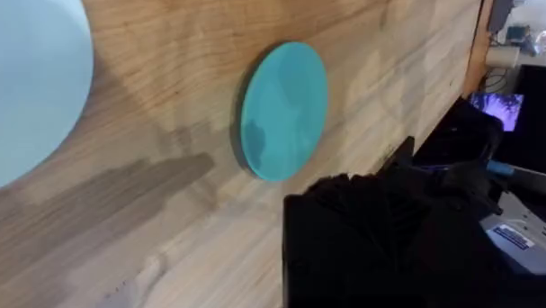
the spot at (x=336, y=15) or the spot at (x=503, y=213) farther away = the spot at (x=503, y=213)
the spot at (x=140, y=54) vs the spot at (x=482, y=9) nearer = the spot at (x=140, y=54)
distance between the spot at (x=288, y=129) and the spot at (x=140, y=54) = 141 millimeters
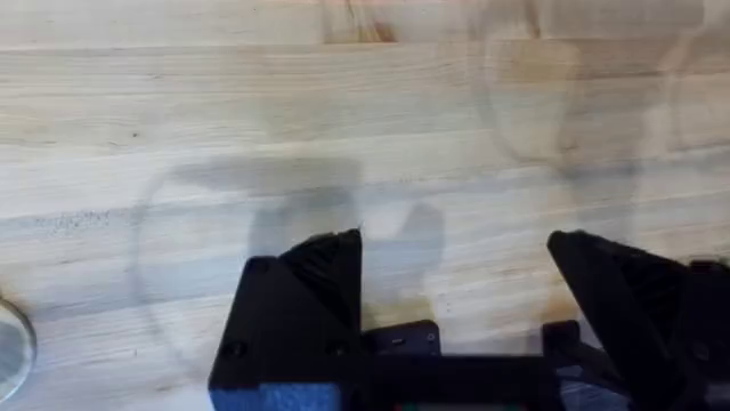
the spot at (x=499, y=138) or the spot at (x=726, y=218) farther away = the spot at (x=726, y=218)
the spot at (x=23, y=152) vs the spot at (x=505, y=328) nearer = the spot at (x=23, y=152)
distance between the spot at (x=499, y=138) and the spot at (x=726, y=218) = 333 millimeters
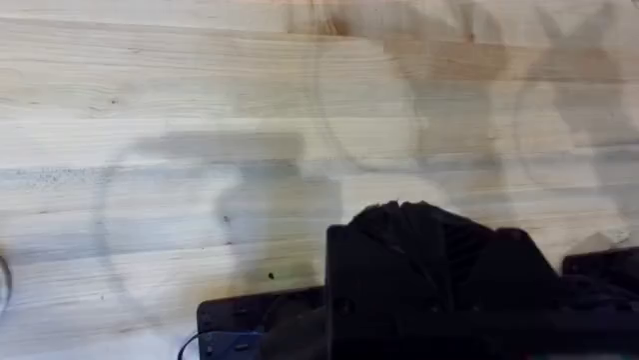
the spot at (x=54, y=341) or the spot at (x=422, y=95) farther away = the spot at (x=422, y=95)
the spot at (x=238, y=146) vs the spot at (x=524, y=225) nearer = the spot at (x=238, y=146)
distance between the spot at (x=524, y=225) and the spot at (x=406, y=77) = 263 millimeters
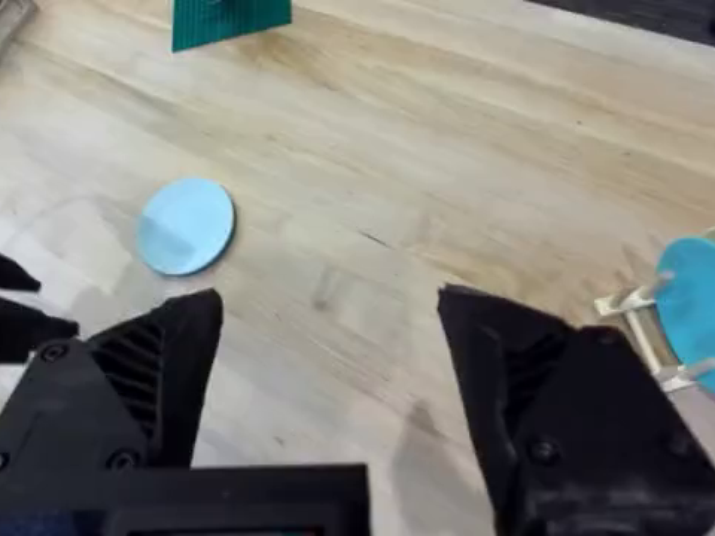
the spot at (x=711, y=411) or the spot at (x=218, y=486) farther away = the spot at (x=711, y=411)
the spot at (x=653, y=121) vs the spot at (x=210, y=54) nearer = the spot at (x=653, y=121)
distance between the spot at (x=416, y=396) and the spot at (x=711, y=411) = 227 millimeters
